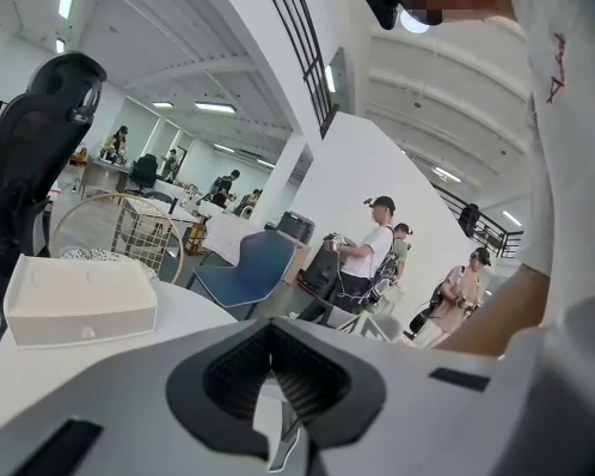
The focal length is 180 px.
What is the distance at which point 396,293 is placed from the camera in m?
3.058

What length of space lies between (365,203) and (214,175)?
452.2cm

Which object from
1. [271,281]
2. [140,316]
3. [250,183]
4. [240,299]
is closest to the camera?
[140,316]

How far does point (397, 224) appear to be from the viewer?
3345mm

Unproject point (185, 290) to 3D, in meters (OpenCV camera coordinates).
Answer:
(-0.304, 0.149, 0.432)

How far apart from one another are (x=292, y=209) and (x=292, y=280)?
154.3 cm

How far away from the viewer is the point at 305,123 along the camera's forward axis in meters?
2.720

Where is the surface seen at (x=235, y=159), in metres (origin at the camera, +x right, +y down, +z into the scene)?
(-1.873, -2.455, 5.097)

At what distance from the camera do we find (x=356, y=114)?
5140mm

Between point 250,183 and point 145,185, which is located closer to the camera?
point 145,185

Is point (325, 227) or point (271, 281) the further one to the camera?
point (325, 227)

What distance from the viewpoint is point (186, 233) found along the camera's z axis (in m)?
1.791

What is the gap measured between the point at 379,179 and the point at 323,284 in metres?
2.305

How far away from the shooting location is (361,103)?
16.279 ft

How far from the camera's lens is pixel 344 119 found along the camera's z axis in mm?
3591

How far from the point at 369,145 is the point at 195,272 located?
391.6 centimetres

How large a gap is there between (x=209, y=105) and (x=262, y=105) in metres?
1.062

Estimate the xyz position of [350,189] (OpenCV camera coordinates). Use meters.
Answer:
(1.080, -0.962, 3.543)

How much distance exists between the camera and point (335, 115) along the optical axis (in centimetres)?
364.2

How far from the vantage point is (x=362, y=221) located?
3474mm

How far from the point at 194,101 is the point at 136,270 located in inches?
196.83

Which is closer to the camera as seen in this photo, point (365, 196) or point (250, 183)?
point (365, 196)

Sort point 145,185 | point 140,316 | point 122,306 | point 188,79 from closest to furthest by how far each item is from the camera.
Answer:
1. point 122,306
2. point 140,316
3. point 188,79
4. point 145,185
